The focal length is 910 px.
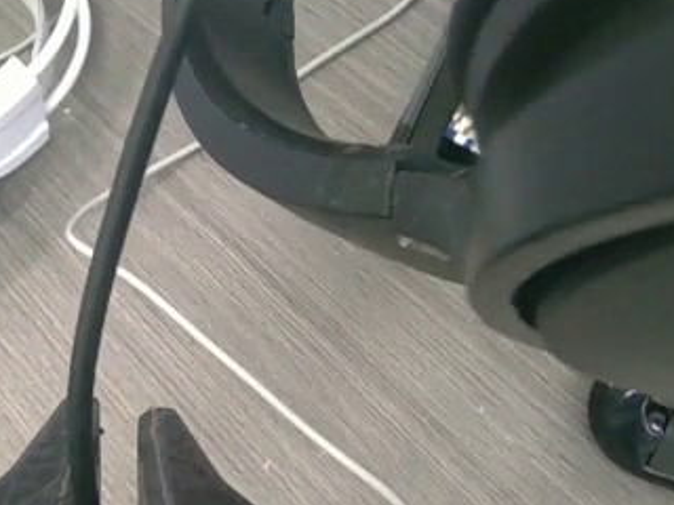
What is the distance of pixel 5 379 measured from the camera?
383 mm

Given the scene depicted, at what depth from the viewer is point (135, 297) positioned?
39.6 centimetres

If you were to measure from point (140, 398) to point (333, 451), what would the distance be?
0.274ft

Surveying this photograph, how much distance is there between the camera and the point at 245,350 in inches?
15.12

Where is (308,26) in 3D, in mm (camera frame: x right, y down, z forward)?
(-16, -108, 452)

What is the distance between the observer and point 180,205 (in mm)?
416

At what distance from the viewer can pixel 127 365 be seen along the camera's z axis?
384 millimetres

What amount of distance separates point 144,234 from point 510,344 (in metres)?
0.163

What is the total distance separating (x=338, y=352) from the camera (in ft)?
1.252

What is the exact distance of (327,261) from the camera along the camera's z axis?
15.72 inches

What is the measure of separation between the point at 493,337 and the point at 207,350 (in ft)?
0.378

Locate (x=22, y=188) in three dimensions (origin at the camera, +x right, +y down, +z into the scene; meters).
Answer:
(-0.152, -0.032, 0.424)

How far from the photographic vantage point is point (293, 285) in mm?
396

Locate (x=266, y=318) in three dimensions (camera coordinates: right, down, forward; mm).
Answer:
(-31, 28, 390)

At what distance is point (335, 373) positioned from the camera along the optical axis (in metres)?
0.378
